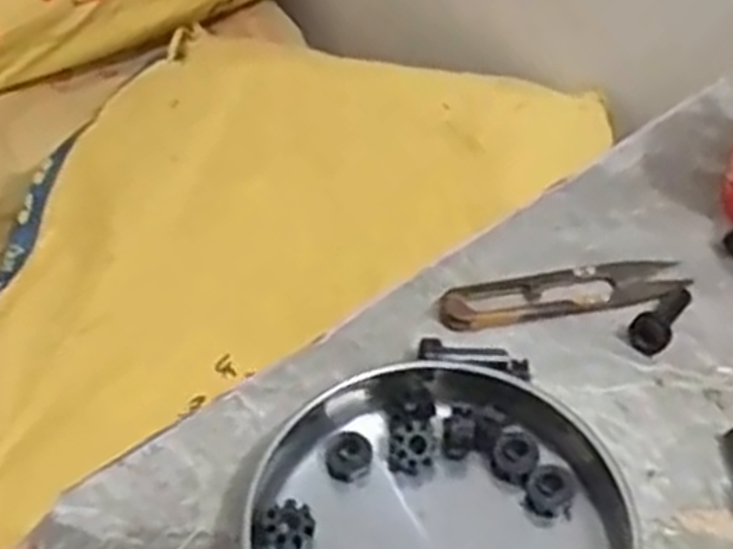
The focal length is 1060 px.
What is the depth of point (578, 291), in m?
0.48
